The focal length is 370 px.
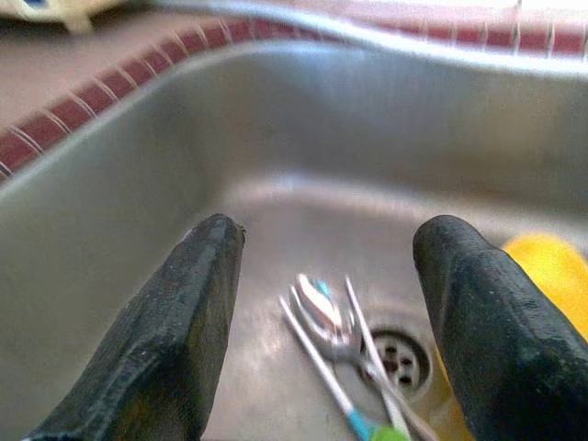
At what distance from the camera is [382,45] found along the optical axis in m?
0.253

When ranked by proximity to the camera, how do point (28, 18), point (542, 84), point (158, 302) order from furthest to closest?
point (28, 18) → point (542, 84) → point (158, 302)

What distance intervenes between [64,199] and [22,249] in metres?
0.034

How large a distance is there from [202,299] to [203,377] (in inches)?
0.58

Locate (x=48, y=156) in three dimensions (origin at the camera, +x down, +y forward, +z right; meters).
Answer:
(-0.033, 0.202, -0.133)

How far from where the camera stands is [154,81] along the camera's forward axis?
0.857ft

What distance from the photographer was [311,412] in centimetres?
24.2

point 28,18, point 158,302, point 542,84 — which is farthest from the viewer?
point 28,18

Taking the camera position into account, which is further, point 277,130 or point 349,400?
point 277,130

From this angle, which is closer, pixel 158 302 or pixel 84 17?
pixel 158 302

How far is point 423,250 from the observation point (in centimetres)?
9.3

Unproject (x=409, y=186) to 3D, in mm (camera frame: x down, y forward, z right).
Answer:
(-26, 322, 104)

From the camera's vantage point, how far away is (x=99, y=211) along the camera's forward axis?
235 mm

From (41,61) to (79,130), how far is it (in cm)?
9.1

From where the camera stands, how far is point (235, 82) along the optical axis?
302 millimetres

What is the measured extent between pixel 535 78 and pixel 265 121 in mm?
199

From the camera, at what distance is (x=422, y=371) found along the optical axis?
248mm

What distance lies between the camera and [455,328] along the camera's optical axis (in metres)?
0.073

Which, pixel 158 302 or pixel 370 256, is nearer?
pixel 158 302

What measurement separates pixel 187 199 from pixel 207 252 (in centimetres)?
25.1

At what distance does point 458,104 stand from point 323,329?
0.187m

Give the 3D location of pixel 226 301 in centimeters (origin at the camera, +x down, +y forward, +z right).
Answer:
(1.8, 8.0, -1.4)

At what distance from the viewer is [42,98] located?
8.64 inches
